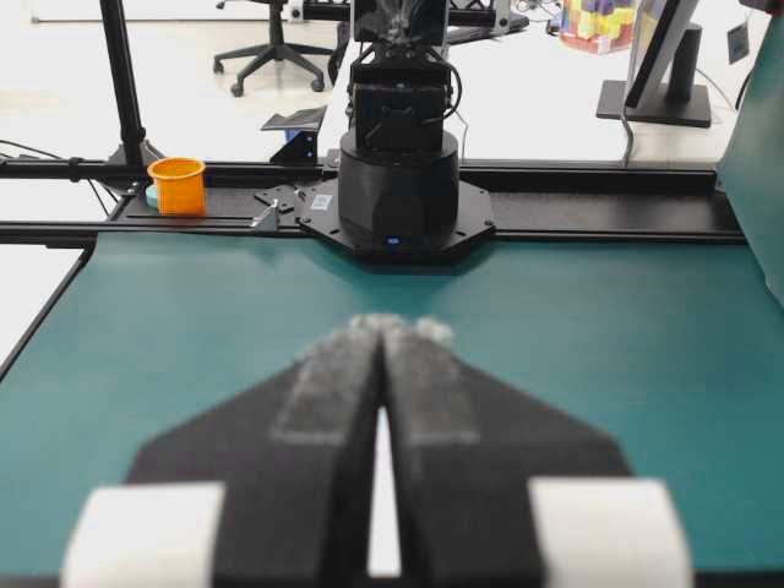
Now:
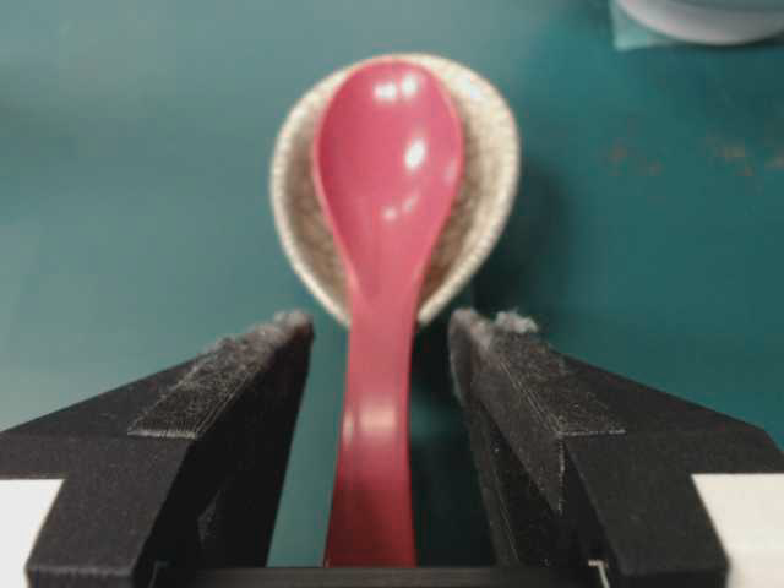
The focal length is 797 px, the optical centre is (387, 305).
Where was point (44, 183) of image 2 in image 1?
out of view
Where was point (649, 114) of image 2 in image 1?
out of view
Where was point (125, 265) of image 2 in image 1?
out of view
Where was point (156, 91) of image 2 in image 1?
out of view
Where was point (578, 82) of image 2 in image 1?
out of view
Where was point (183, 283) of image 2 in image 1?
out of view
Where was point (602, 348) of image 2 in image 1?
out of view
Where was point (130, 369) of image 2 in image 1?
out of view
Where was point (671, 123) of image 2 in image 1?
out of view
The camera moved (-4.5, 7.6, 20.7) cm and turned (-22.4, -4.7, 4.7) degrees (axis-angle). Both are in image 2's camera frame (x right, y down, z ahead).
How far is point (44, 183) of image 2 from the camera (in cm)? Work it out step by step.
Match in image 1: out of view, so can't triangulate
Depth by eye ≈ 24.8 cm
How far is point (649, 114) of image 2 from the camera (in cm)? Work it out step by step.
Match in image 1: out of view, so can't triangulate
Depth by eye ≈ 24.3 cm
